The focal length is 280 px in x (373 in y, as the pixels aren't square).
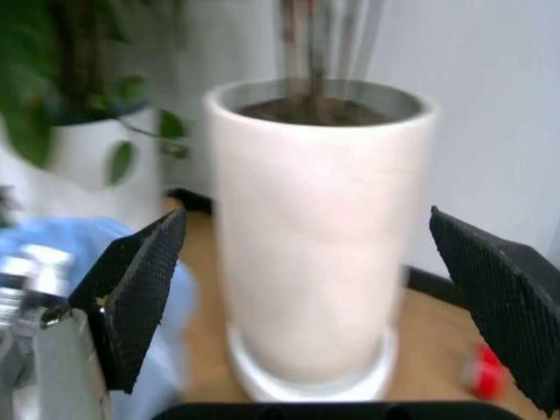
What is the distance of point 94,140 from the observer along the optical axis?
0.767m

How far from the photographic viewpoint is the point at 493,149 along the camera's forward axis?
2.395 ft

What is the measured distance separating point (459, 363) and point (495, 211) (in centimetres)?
32.4

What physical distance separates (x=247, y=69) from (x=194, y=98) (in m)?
0.289

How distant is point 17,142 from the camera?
0.637m

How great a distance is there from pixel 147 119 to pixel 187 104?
364 millimetres

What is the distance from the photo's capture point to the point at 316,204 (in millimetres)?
404

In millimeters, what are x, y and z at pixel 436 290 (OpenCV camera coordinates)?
(504, 187, 896)

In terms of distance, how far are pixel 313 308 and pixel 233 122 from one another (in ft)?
0.850

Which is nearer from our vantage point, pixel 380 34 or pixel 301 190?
pixel 301 190

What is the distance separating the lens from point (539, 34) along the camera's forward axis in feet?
2.068

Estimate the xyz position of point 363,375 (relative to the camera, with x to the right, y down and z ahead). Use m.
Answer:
(0.173, 0.249, 0.572)

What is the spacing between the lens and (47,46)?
23.10 inches

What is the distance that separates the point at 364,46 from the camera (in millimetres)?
812

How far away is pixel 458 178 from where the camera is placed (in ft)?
2.596

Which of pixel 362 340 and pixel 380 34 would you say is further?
pixel 380 34

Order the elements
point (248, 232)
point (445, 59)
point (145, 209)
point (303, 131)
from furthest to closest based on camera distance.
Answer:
1. point (145, 209)
2. point (445, 59)
3. point (248, 232)
4. point (303, 131)

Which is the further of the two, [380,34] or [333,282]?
[380,34]

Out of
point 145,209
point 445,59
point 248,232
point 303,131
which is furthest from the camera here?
point 145,209

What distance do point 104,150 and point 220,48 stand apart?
0.497 meters

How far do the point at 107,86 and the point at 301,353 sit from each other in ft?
2.696

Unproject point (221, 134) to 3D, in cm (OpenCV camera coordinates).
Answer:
(-9.2, -9.6, 46.0)

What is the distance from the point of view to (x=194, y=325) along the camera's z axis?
0.828m
